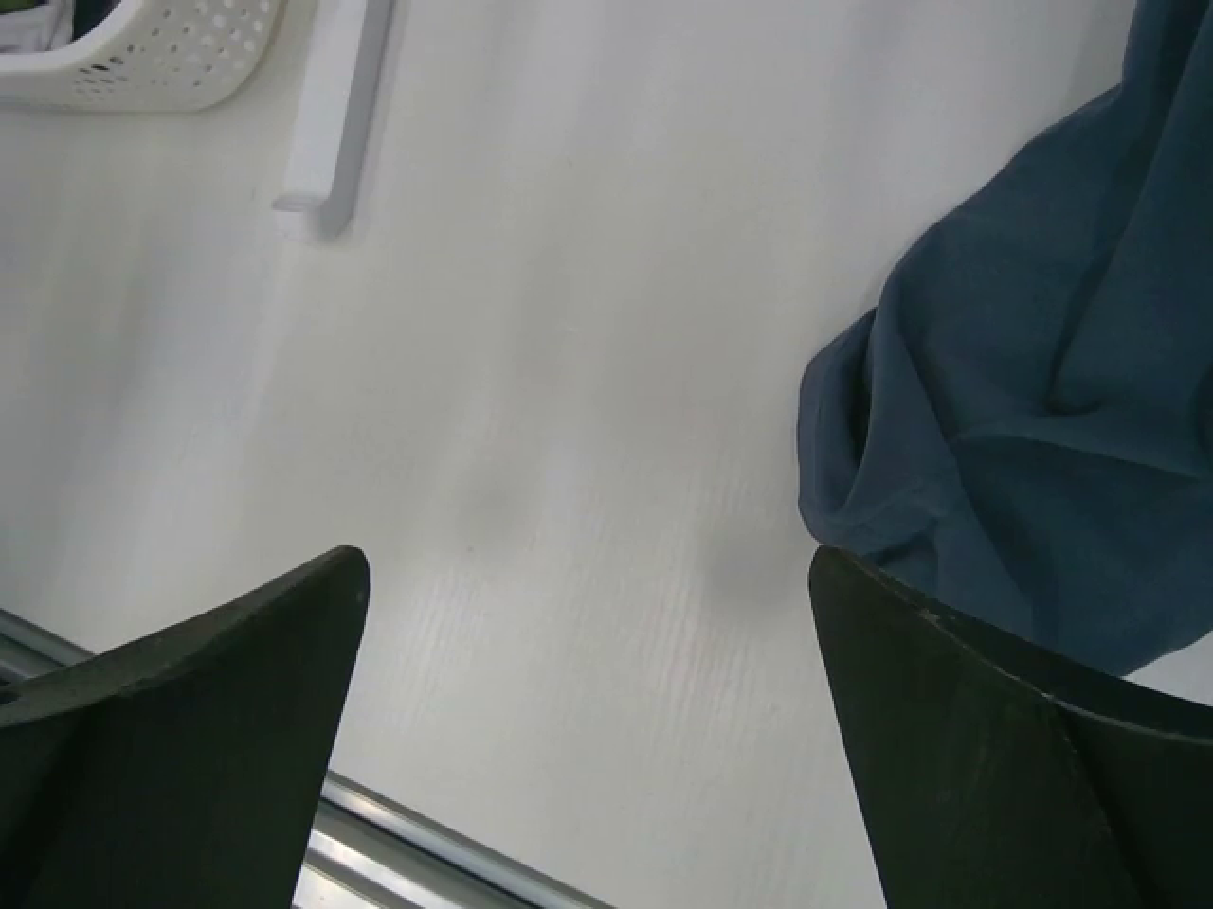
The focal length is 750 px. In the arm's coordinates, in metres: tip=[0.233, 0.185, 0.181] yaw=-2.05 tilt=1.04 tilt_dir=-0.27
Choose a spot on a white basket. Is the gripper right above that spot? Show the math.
White basket: at (162, 55)
Going straight down, the gripper lands at: (727, 560)
Gap right in the image ≈ -0.259 m
Gap up in the image ≈ 0.242 m
Image right, in the arm's axes = (cos(yaw), sin(yaw)) = (cos(-2.05), sin(-2.05)) = (-0.461, -0.887)
Image up, in the arm's axes = (-sin(yaw), cos(yaw)) = (0.887, -0.461)
Move = gap right × image right + gap up × image up = -0.259 × (-0.461, -0.887) + 0.242 × (0.887, -0.461) = (0.334, 0.118) m
New position = tip + move = (0.233, 0.185) + (0.334, 0.118) = (0.567, 0.303) m
Length of the move = √(0.334² + 0.118²) = 0.354 m
Lined up (within 0.02 m)? 0.354 ≥ 0.02, so no
